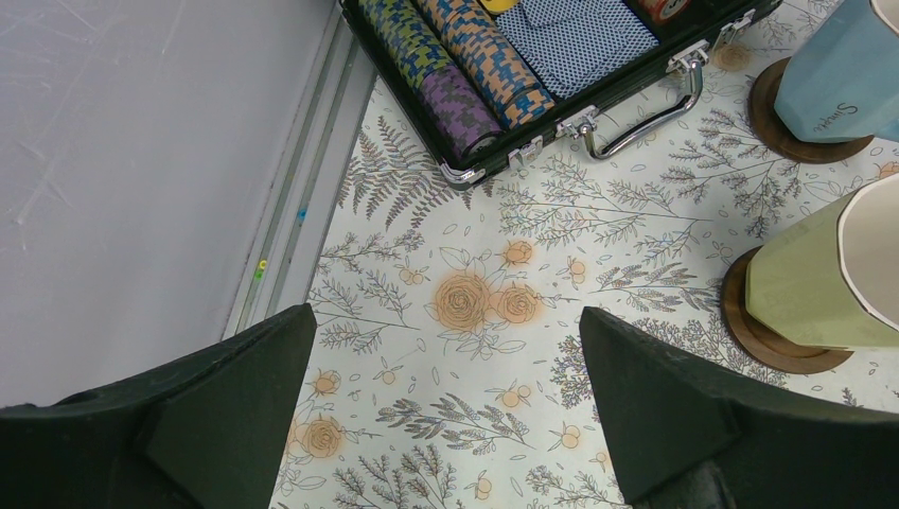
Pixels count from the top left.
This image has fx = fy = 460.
What's the distance to the dark brown coaster near 807,153 from the camera position, in m? Leave out the unit.
=> 0.330
Is the gripper more to the left than the dark brown coaster near 807,153 is? (yes/no)
=> yes
